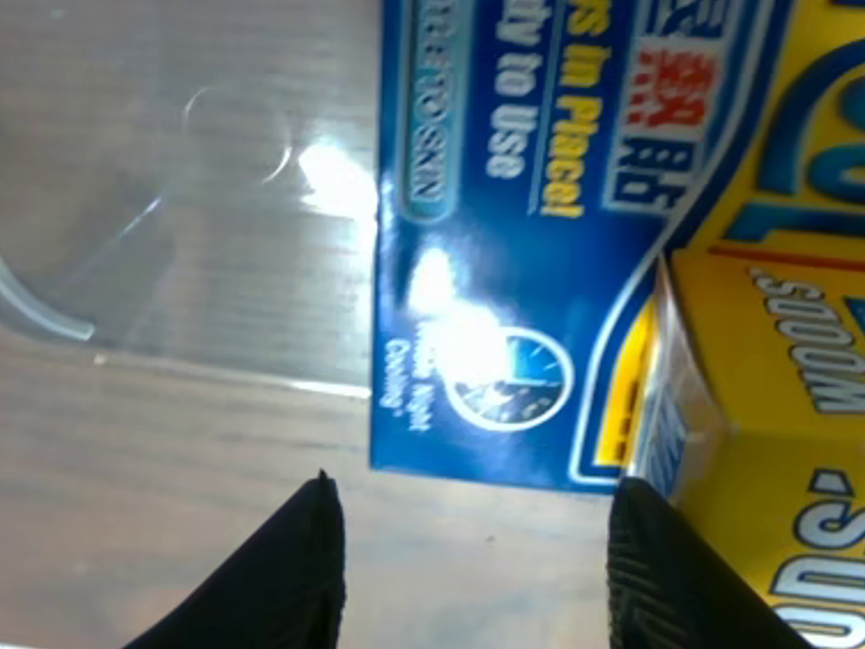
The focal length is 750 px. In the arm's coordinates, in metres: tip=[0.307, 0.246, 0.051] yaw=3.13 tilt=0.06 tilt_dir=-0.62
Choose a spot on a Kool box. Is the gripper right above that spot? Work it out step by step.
Kool box: at (714, 127)
Where the gripper would land: (486, 401)
Error right in the image ≈ 0.031 m
Error up in the image ≈ 0.046 m
Image right, in the arm's axes = (cos(yaw), sin(yaw)) = (cos(3.13), sin(3.13)) = (-1.000, 0.012)
Image up, in the arm's axes = (-sin(yaw), cos(yaw)) = (-0.012, -1.000)
Move = error right × image right + error up × image up = 0.031 × (-1.000, 0.012) + 0.046 × (-0.012, -1.000) = (-0.032, -0.046) m
New position = tip + move = (0.307, 0.246) + (-0.032, -0.046) = (0.275, 0.200) m
Length of the move = √((-0.032)² + (-0.046)²) = 0.056 m
Lined up (within 0.02 m)? 0.056 ≥ 0.02, so no
